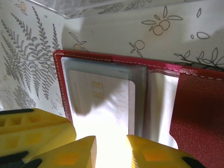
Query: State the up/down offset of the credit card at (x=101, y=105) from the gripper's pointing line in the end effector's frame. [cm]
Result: 1.7 cm up
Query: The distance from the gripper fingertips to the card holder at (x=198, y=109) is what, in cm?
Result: 5.4 cm
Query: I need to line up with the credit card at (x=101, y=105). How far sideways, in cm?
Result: 0.7 cm to the left
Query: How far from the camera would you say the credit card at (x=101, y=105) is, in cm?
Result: 10.1 cm
